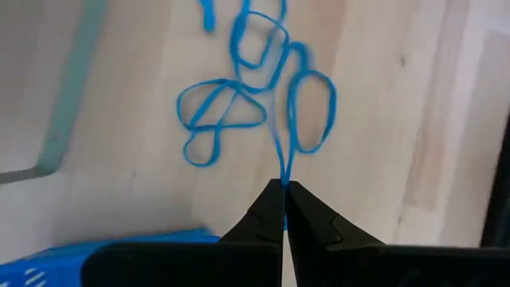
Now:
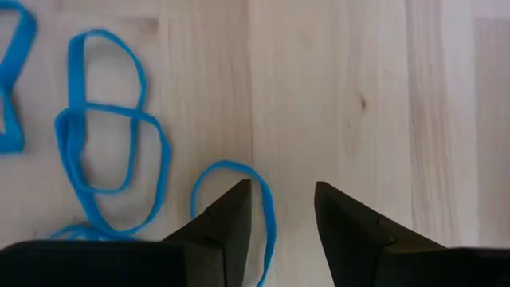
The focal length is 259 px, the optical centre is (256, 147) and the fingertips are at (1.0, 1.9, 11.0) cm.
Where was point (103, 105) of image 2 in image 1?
[260, 14]
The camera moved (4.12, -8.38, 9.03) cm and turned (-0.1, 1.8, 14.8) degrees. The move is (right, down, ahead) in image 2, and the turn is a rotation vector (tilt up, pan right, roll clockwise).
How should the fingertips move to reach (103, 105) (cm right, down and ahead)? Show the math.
Match in image 1: (260, 14)
Lens distortion: small
Without the rotation = (260, 14) rotated by (0.1, -1.8, -14.8) degrees = (218, 18)
Parallax in x = 218 - 103 = 115 px
Pixels from centre = 218 - 256 = -38 px
Depth = (focal length * move right - pixels from centre * move ahead) / parallax = (259 * 4.12 - (-38) * 9.03) / 115 = (1067.08 - (-343.14)) / 115 = 1410.22 / 115 = 12.3 cm
Right of the camera = (x - centre x) * depth / focal length = (103 - 256) * 12.3 / 259 = -7.3 cm
Down from the camera = (y - centre y) * depth / focal length = (105 - 147) * 12.3 / 259 = -2.0 cm
From the fingertips = (right, down, depth) - fingertips = (-7.3, -2.0, 12.3) - (1.0, 1.9, 11.0) = (-8.3, -3.9, 1.3) cm
Would closing now pinch that exact spot? no
